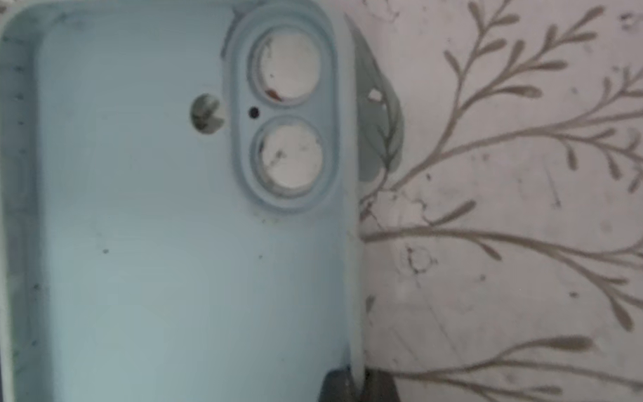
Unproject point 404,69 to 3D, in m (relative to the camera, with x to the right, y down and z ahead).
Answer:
(0.017, -0.026, 0.093)

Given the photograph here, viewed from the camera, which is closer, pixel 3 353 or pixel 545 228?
pixel 545 228

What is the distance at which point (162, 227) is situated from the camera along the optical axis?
0.371 ft

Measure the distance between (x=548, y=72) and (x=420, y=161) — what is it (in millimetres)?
30

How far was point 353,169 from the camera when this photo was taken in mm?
98

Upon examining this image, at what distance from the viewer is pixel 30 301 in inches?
4.88

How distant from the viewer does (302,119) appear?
0.10m

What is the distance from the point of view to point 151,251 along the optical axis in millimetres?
115

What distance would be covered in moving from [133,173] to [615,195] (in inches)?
4.07

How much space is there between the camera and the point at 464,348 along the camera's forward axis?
9.9 centimetres

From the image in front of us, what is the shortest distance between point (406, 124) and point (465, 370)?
0.159ft

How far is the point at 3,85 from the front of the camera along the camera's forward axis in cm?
11.4

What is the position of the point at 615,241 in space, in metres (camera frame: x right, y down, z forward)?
(0.058, 0.007, 0.089)

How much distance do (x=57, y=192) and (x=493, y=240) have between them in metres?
0.10

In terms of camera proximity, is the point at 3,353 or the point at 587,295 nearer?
the point at 587,295

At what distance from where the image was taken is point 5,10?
0.11 meters

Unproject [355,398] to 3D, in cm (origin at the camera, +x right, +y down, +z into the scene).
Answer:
(0.7, 3.2, 8.9)

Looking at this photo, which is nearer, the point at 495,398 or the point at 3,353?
the point at 495,398

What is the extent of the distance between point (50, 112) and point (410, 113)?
8.6 centimetres

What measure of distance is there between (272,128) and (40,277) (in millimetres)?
68

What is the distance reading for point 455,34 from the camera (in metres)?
0.09
